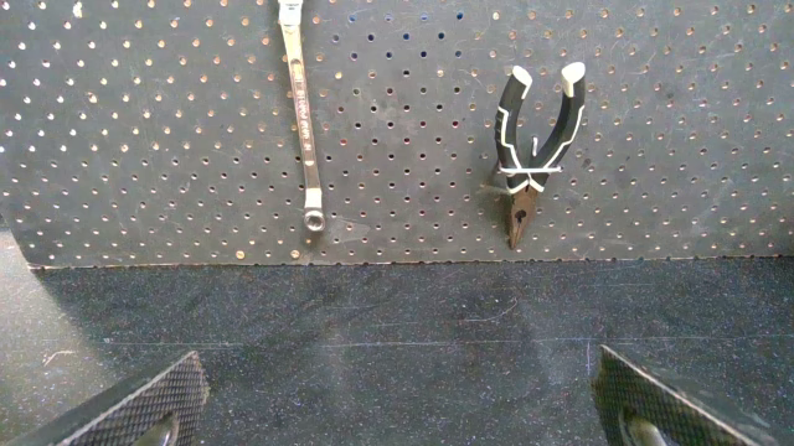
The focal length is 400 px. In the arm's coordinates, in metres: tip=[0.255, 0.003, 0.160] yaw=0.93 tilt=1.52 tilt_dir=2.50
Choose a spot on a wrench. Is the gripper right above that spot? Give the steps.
Wrench: at (302, 112)
Spot straight below the gripper: below the picture
Offset right in the picture ≈ -0.080 m
Offset up in the picture ≈ 0.232 m
Picture right, in the arm's axes = (cos(yaw), sin(yaw)) = (cos(0.93), sin(0.93)) = (0.598, 0.802)
Picture up, in the arm's axes = (-sin(yaw), cos(yaw)) = (-0.802, 0.598)
Move = offset right * picture right + offset up * picture up = -0.080 * (0.598, 0.802) + 0.232 * (-0.802, 0.598) = (-0.234, 0.075) m
New position = tip + move = (0.255, 0.003) + (-0.234, 0.075) = (0.021, 0.078) m
Distance to move = sqrt((-0.234)^2 + 0.075^2) = 0.246 m
Lined up (within 0.02 m)? 0.246 >= 0.02, so no
